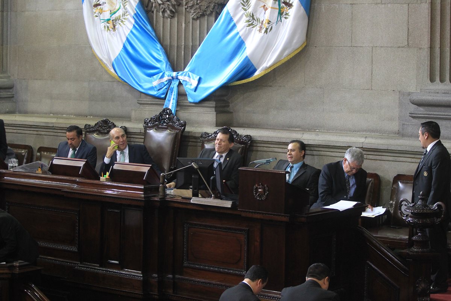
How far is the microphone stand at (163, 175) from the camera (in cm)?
882.2
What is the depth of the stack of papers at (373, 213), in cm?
978.1
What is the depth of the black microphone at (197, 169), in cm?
860.4
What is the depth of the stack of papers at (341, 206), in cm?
846.1
